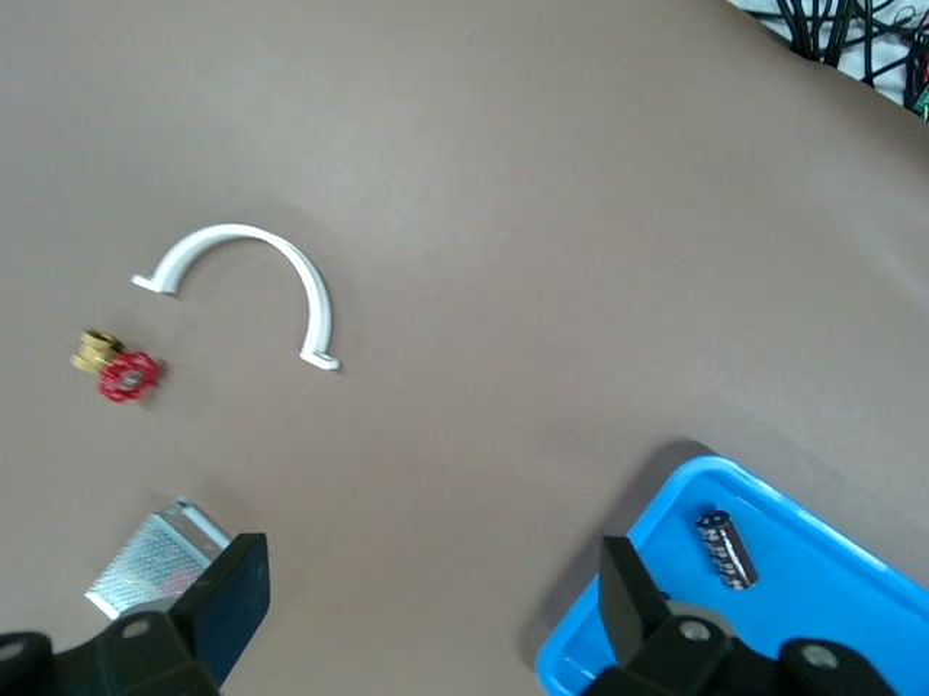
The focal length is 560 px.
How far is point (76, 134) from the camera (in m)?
0.525
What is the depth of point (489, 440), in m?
0.513
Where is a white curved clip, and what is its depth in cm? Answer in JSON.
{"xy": [182, 254], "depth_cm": 50.7}
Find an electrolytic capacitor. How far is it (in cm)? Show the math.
Position in the image: (730, 558)
Edges: (709, 512), (744, 589)
Apparent span = sqrt((744 - 709)^2 + (589 - 512)^2) = 85 px
Physical span ≈ 6.9 cm
Depth = focal length * physical span / apparent span = 560 * 6.9 / 85 = 45.5 cm
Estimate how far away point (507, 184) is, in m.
0.494
